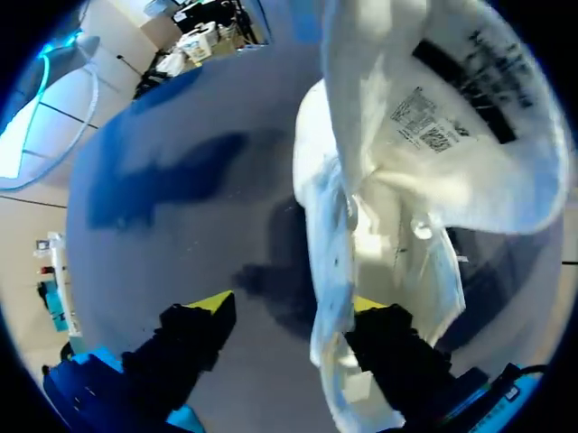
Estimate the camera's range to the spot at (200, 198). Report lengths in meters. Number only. 0.202
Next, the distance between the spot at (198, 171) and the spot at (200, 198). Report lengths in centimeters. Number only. 3.4
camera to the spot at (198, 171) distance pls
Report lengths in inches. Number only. 8.1
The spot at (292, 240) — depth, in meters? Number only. 0.180
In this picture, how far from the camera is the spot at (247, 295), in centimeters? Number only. 18.5
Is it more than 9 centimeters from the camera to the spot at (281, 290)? Yes
